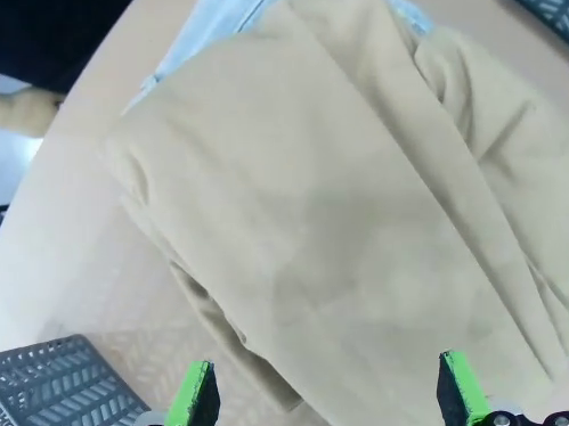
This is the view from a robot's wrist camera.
Operator: At what distance from the camera does the spot at (149, 85) appear?
Robot: 9.5 inches.
Operator: Could you check if the spot at (374, 272) is closer to the camera than 3.1 inches? Reply YES or NO.
Robot: NO.
Operator: distance camera the spot at (477, 99)
Robot: 6.2 inches.
Operator: Which lies at the greater depth: the spot at (122, 101) or the spot at (544, 403)?
Robot: The spot at (122, 101).
Operator: The spot at (122, 101) and the spot at (149, 85): distance?
Robot: 3.6 inches.
Operator: For this image, is the spot at (131, 125) less than 3.6 inches away from the camera? Reply YES or NO.
Robot: NO.
Operator: What is the distance between the spot at (477, 99) and the spot at (40, 358), measured point to point?
Robot: 13.2 inches.
Operator: Checking: how far is the spot at (131, 125) from the spot at (374, 272)?
Robot: 5.1 inches.
